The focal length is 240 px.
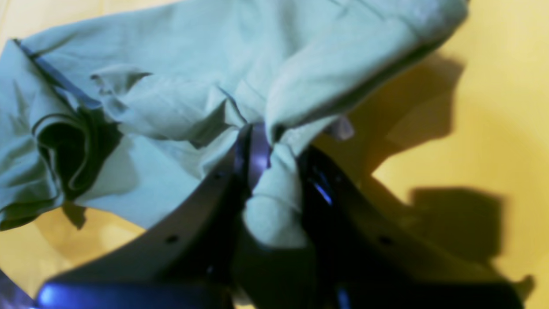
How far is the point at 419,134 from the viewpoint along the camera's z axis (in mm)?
152

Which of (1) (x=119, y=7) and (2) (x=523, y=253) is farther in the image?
(1) (x=119, y=7)

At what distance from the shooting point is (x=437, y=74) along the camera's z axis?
15.1cm

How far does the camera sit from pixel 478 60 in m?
0.15

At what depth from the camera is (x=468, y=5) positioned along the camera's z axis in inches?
5.82

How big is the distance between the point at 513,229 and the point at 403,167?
0.223 ft

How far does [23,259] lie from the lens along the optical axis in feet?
0.76

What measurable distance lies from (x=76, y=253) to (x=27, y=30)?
0.24 metres

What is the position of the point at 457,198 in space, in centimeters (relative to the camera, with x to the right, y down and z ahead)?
(11.1, 2.7, 14.5)

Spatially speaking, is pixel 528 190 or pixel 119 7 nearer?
pixel 528 190

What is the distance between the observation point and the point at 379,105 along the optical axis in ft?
0.52

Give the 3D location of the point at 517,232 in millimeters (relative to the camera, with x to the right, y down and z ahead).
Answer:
(140, 45, 137)

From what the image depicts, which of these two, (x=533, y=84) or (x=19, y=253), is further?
(x=19, y=253)

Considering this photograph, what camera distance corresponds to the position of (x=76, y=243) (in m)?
0.22

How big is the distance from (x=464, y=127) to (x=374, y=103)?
0.180 feet

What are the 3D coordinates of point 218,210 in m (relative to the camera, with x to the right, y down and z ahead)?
(-0.016, 0.016, 0.069)

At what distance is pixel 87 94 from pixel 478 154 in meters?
0.27

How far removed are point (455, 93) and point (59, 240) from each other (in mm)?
340

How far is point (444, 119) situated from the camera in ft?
0.49

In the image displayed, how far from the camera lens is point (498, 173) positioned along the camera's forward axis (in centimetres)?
14.1

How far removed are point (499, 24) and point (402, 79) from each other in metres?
0.06
